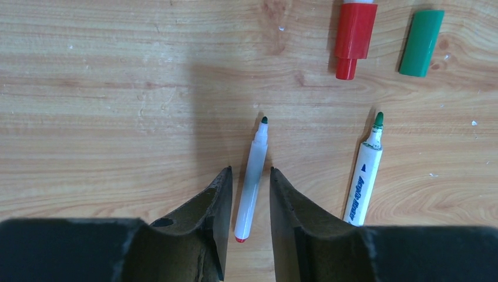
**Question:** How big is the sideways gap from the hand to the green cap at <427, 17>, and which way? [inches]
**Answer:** My estimate is 3.3 inches to the right.

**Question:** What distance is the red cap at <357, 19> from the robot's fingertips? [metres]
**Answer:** approx 0.094 metres

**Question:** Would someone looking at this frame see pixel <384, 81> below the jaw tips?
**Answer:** No.

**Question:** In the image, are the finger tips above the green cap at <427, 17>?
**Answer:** No.

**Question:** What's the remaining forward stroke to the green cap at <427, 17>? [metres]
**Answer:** It's 0.041 metres.

